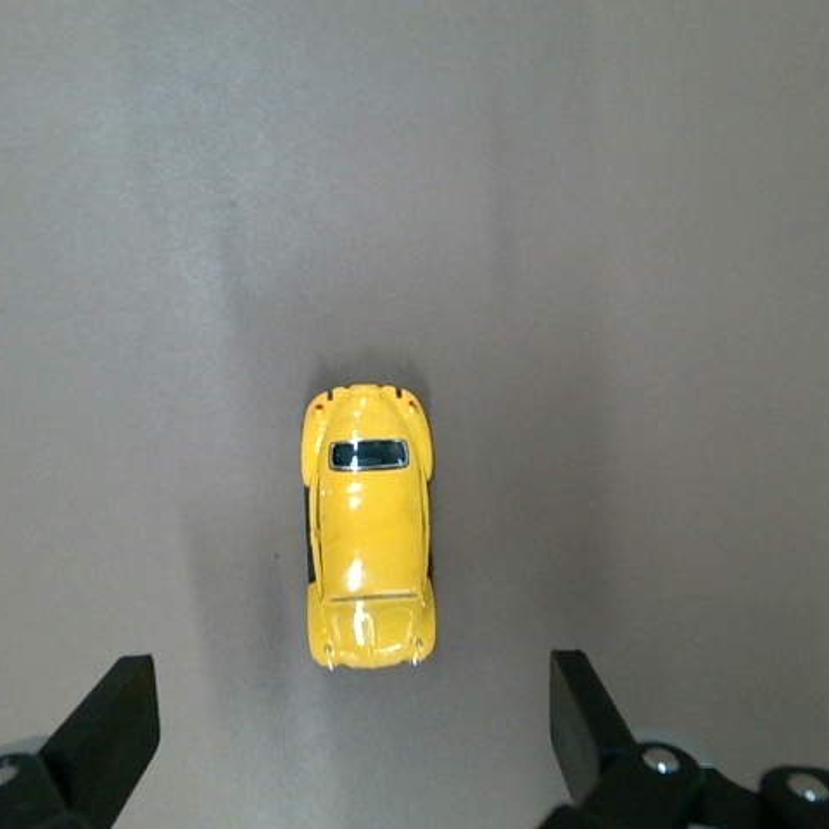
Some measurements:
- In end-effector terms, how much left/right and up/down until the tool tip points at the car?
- 0.001 meters right / 0.009 meters up
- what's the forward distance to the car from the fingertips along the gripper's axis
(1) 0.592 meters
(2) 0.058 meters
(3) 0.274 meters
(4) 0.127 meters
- (2)
